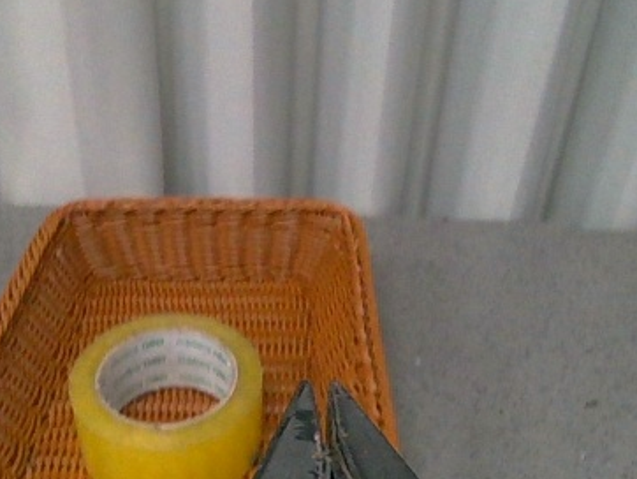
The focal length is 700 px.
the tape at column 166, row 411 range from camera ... 443 millimeters
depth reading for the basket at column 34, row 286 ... 471 millimeters
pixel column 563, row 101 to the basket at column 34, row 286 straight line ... 481 millimeters
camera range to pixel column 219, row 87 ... 620 millimeters
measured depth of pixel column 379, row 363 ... 415 millimeters
